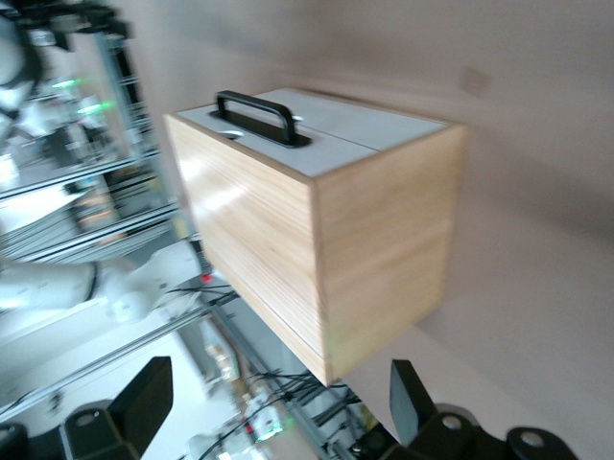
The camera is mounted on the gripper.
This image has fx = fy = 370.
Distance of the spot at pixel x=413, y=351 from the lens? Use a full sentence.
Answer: The depth of the spot at pixel x=413, y=351 is 57.7 cm.
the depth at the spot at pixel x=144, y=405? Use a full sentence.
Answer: Relative to the camera, the spot at pixel x=144, y=405 sits at a depth of 12.3 cm.
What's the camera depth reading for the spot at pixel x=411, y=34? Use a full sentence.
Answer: Seen from the camera, the spot at pixel x=411, y=34 lies at a depth of 36.6 cm.
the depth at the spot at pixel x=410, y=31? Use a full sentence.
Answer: The depth of the spot at pixel x=410, y=31 is 36.4 cm.
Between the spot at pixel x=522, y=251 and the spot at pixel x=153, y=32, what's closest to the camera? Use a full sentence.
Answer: Checking the spot at pixel x=522, y=251 against the spot at pixel x=153, y=32, the one with less depth is the spot at pixel x=522, y=251.
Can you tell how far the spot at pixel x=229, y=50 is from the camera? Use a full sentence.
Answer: The scene depth at the spot at pixel x=229, y=50 is 65.9 cm.
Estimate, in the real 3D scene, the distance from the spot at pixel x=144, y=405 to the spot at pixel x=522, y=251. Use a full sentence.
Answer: The actual distance between the spot at pixel x=144, y=405 and the spot at pixel x=522, y=251 is close to 36.1 cm.
